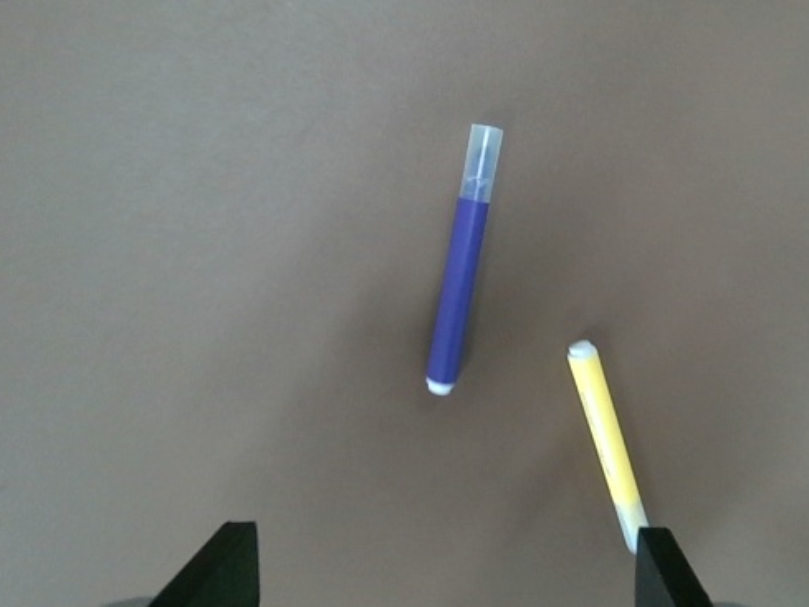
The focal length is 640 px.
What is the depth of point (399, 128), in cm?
30.0
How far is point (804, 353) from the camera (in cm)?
37.4
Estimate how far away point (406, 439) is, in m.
0.33
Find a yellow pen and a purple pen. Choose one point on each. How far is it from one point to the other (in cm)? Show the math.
Yellow pen: at (586, 364), depth ≈ 33.4 cm
Purple pen: at (482, 151), depth ≈ 30.7 cm
Difference in the image plane ≈ 11.8 cm
Depth difference = 33.4 - 30.7 = 2.7 cm
Distance = √(difference in the image plane² + depth difference²) = √(11.8² + 2.7²) = 12.1 cm
